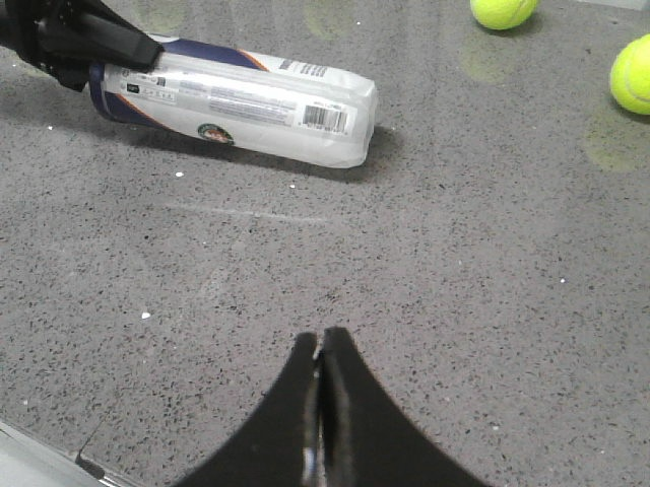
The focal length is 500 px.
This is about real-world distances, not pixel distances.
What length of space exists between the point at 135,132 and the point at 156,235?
13.0 centimetres

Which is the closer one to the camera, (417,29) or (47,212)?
(47,212)

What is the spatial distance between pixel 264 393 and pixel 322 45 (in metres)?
0.389

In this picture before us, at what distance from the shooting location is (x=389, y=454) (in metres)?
0.068

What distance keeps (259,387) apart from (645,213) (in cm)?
30.1

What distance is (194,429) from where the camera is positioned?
27.5 cm

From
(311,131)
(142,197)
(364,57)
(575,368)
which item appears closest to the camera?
(575,368)

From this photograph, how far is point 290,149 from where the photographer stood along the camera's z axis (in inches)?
15.13

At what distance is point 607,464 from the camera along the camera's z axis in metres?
0.256

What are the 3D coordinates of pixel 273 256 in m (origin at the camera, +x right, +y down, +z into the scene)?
(-0.034, 0.017, 0.351)

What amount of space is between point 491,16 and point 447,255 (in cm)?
31.2

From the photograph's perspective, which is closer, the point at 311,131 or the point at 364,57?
the point at 311,131

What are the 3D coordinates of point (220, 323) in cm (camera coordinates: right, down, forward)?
(-6.4, 5.8, 31.8)

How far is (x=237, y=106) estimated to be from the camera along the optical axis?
1.245 feet

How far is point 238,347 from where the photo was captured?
30.6cm

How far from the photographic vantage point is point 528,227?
36.2 cm

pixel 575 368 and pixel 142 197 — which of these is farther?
pixel 142 197

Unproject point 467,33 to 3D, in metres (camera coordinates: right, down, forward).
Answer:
(0.158, -0.214, 0.545)

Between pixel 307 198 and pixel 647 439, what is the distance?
0.259m

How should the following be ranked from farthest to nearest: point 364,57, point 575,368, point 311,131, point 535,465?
1. point 364,57
2. point 311,131
3. point 575,368
4. point 535,465

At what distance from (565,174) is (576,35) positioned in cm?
22.9

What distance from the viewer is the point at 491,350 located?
0.300 meters

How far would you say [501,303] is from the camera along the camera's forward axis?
321 millimetres
